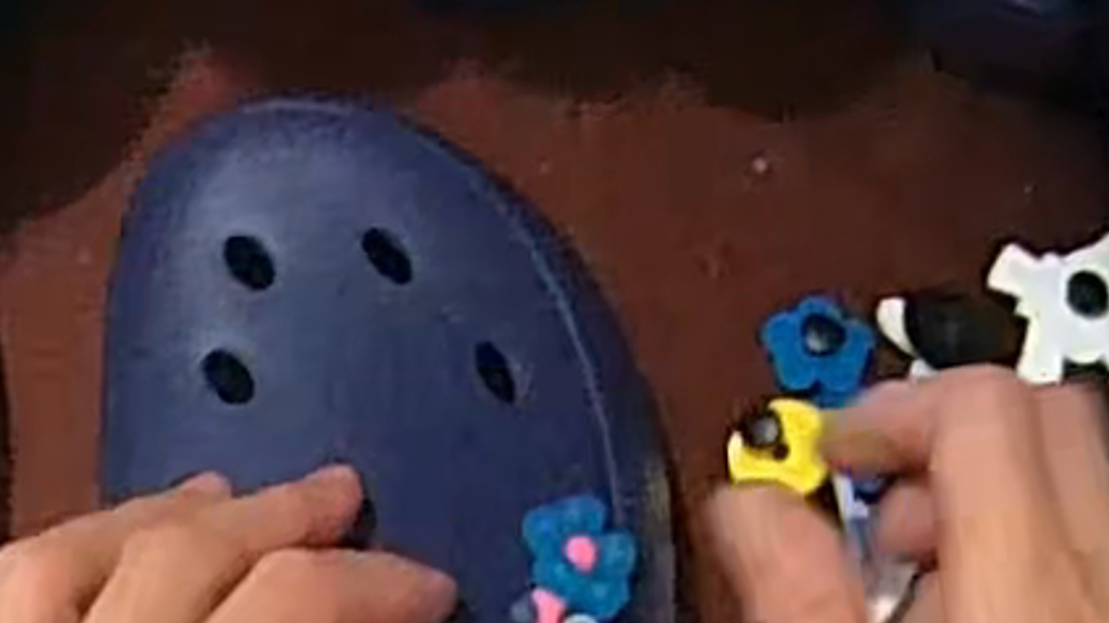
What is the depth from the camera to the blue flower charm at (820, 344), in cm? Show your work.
Edges: (760, 340), (881, 340)
Real span across the line of sight ≈ 2.9 cm
Apparent span = 881 - 760 = 121 px
Focal length ≈ 1840 px
Depth = focal length * real span / apparent span = 1840 * 2.9 / 121 = 44.1 cm
